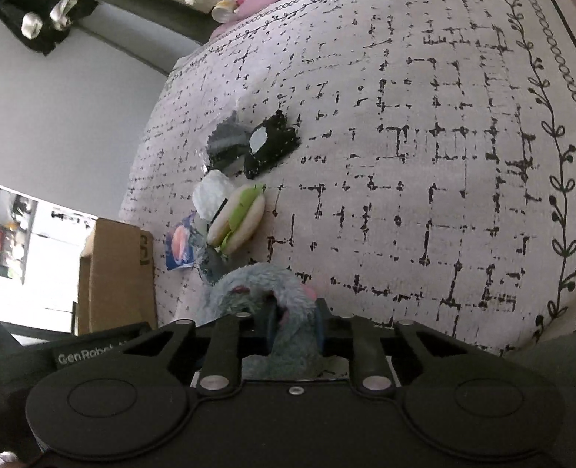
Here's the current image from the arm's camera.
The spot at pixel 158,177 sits 43.0 cm from the camera.
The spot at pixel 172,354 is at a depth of 6.6 cm.
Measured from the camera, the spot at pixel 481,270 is 12.2 cm away.
